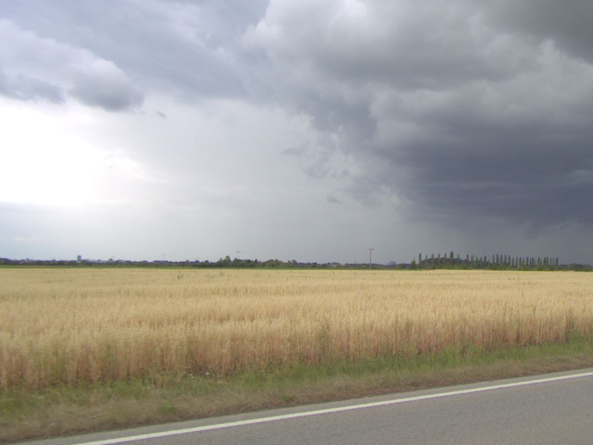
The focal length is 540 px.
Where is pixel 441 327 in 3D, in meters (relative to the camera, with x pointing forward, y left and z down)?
(9.40, -2.63, 1.82)

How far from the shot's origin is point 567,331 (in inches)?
370

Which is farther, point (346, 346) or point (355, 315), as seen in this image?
point (355, 315)

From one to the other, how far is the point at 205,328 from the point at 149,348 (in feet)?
2.58

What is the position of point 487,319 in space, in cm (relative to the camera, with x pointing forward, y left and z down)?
(955, -354, 172)

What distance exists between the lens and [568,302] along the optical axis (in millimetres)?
11739

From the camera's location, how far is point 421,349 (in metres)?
8.67

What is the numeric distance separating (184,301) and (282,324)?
2448 millimetres

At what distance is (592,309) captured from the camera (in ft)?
35.7

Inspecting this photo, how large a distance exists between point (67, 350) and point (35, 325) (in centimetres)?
163

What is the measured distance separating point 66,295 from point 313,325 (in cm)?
574

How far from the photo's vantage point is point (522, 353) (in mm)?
8285

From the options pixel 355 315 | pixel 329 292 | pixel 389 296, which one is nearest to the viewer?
pixel 355 315

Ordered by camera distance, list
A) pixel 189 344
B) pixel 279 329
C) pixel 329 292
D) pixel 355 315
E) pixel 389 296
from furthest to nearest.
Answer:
pixel 329 292
pixel 389 296
pixel 355 315
pixel 279 329
pixel 189 344

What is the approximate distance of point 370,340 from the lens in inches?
338

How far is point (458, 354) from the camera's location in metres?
8.25

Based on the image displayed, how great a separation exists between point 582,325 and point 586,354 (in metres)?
2.53

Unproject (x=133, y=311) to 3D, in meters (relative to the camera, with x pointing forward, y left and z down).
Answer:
(8.86, 2.55, 1.37)

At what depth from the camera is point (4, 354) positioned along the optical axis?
6632mm

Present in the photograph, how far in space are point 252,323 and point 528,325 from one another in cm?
587

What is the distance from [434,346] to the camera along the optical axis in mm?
8781

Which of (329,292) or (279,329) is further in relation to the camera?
(329,292)
